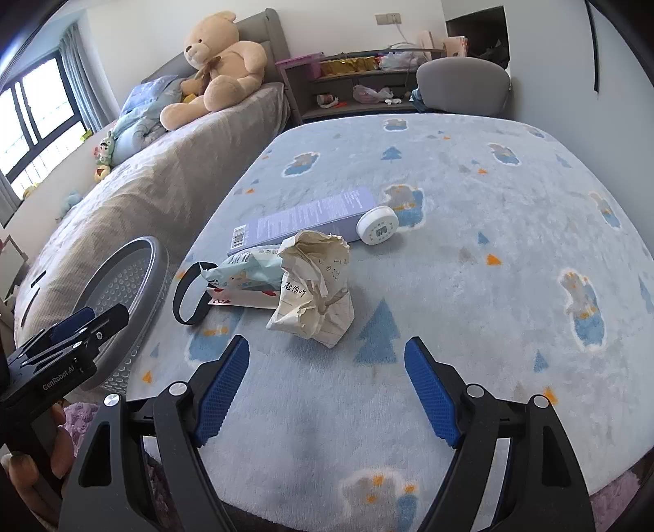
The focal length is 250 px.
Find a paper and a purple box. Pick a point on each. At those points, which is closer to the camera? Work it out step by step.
Paper: at (314, 307), depth: about 15.3 cm
Purple box: at (334, 215), depth: about 22.7 cm
Depths: 15.3 < 22.7
Answer: paper
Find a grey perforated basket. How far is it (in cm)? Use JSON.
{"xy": [133, 278], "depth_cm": 37.2}
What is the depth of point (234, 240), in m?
0.24
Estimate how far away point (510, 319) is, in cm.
15.6
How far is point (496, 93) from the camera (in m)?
0.56
